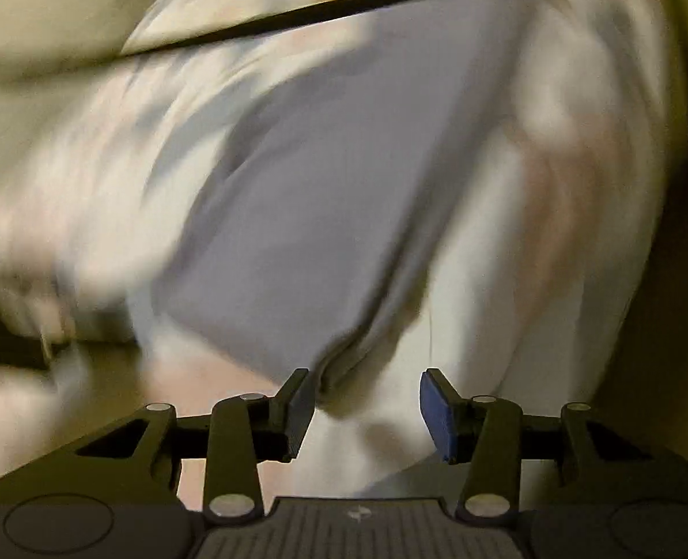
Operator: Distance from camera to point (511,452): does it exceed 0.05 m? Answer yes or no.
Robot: yes
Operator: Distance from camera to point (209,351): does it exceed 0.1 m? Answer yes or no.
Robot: yes
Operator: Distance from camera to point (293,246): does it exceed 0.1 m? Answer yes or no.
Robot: yes
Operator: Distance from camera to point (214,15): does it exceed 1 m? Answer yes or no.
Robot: no
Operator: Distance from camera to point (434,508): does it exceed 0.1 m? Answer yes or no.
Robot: no
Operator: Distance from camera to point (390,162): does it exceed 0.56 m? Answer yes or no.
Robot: no
